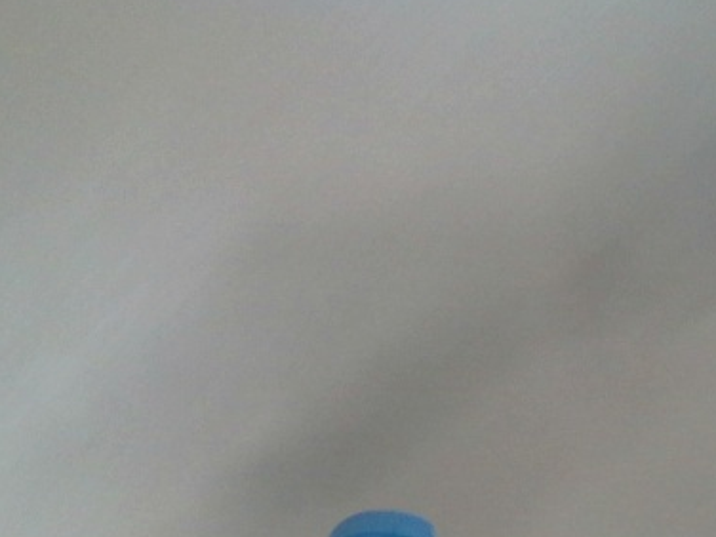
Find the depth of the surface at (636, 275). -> 9.5 in
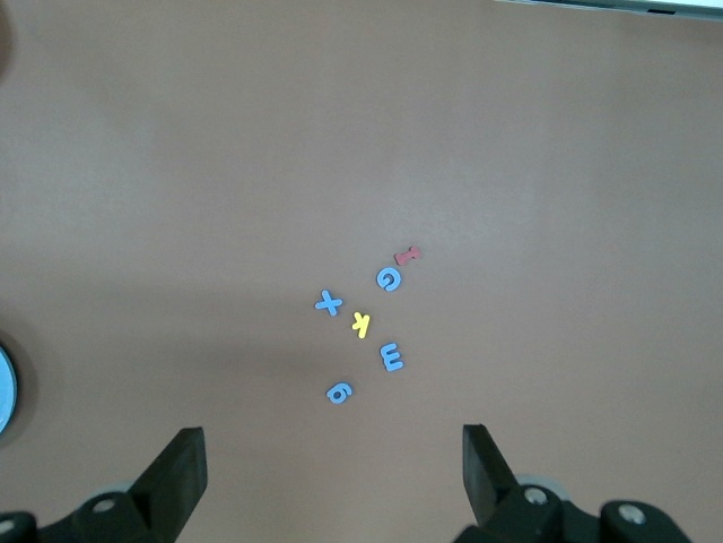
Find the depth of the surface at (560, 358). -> 24.3 in
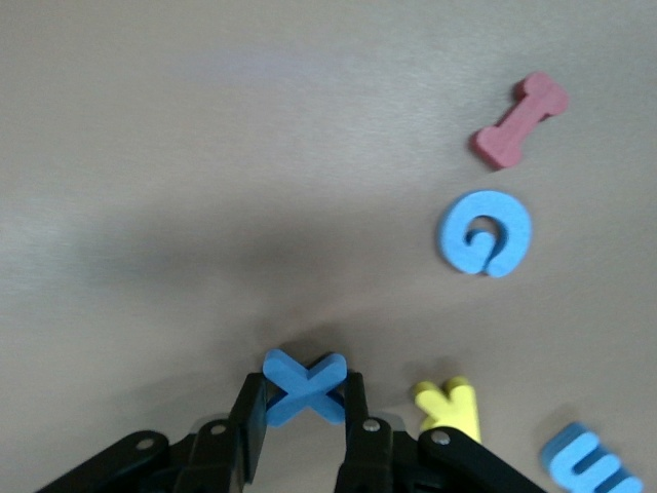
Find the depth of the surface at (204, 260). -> 6.0 in
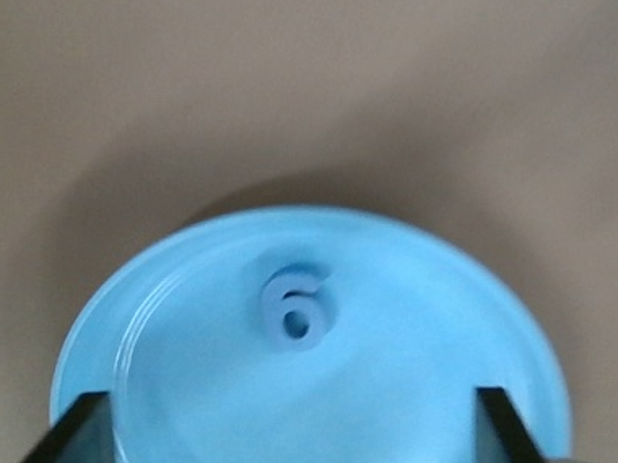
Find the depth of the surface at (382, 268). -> 9.0 in
